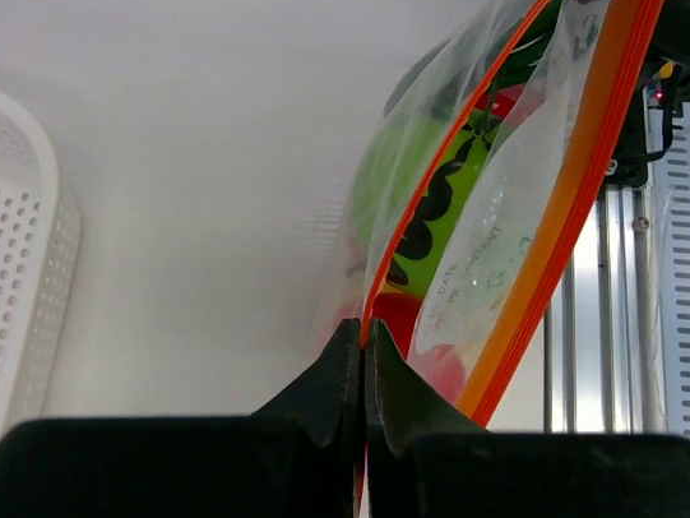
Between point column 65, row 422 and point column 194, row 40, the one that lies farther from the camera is point column 194, row 40.
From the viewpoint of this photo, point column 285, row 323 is 368 mm away.
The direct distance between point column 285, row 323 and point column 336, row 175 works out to 122 mm.
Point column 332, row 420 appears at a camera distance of 76 mm.
